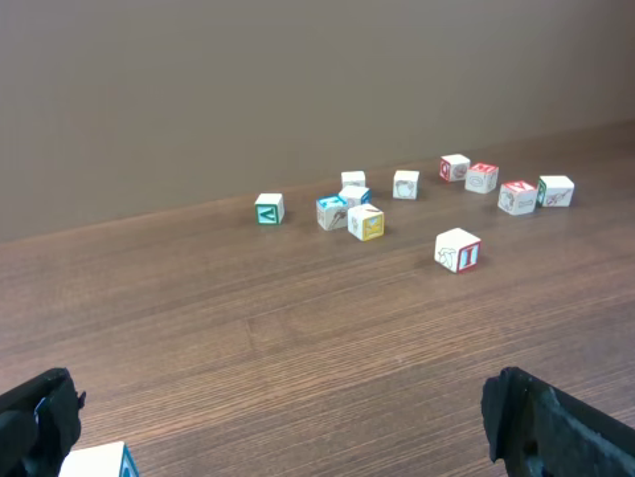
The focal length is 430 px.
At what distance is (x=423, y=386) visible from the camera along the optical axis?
0.312 m

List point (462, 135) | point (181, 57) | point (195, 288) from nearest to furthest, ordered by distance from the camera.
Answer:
1. point (195, 288)
2. point (181, 57)
3. point (462, 135)

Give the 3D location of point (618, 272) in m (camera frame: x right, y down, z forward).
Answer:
(0.281, 0.032, 0.418)

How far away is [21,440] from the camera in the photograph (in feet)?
0.239

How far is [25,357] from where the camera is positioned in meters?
0.352

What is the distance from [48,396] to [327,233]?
0.435 m

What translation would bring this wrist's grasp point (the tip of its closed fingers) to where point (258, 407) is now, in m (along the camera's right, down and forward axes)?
(-0.034, 0.085, 0.205)

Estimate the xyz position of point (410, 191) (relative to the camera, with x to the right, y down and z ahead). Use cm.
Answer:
(12.1, -6.2, 57.5)

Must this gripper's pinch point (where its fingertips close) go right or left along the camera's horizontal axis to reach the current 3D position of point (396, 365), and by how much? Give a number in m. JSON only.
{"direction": "right", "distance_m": 0.067}

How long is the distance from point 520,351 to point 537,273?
0.376 ft

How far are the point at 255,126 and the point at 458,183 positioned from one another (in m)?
0.292

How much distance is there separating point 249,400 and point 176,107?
0.392 m

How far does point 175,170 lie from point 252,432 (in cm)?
39.9

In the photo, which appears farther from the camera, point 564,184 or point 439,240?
point 564,184

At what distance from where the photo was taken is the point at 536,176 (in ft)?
2.030

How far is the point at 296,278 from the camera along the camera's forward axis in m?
0.435

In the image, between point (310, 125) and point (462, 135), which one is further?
point (462, 135)

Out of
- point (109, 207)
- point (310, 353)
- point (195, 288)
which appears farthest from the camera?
point (109, 207)

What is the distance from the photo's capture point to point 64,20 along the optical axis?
1.501 ft

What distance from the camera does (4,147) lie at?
49.3cm

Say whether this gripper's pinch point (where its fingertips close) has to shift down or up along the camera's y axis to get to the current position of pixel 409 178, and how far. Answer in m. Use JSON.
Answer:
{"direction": "up", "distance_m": 0.113}

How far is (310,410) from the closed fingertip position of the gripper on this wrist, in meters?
0.219

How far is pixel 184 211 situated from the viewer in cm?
58.7

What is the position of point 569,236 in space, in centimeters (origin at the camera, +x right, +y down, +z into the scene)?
(27.0, -0.2, 47.9)

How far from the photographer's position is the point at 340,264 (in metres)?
0.455

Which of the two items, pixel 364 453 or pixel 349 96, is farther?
pixel 349 96

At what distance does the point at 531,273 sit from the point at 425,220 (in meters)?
0.139
